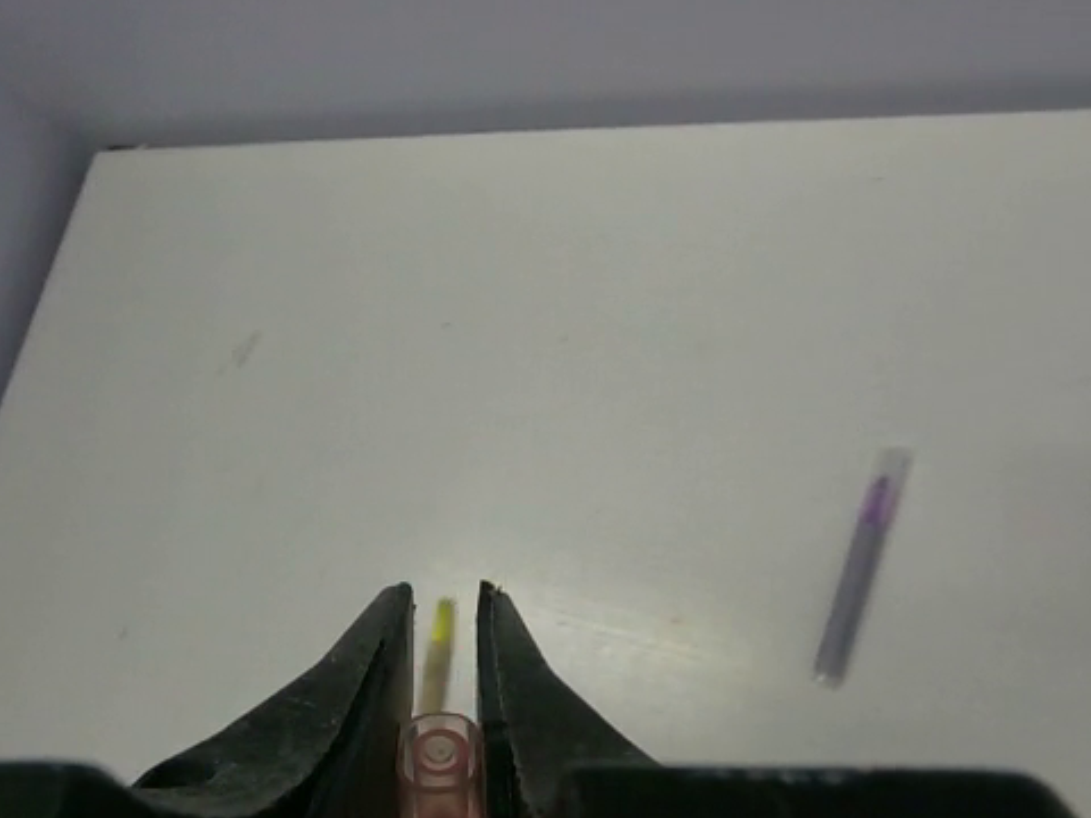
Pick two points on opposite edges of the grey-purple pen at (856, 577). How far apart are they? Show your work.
Actual size ≈ 12.1 cm
Opposite edges: (824, 683), (896, 449)
Size in the image = √((896 - 824)² + (683 - 449)²) = 245 px
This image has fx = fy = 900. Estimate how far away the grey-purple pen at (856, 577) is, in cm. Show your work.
Depth = focal length × actual size / size in the image = 900 × 12.1 / 245 = 44.4 cm
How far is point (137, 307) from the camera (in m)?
0.71
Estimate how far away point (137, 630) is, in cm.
61.6
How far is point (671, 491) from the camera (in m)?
0.48
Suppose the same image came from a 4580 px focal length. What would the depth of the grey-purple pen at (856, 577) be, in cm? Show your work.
Depth = focal length × actual size / size in the image = 4580 × 12.1 / 245 = 226.2 cm
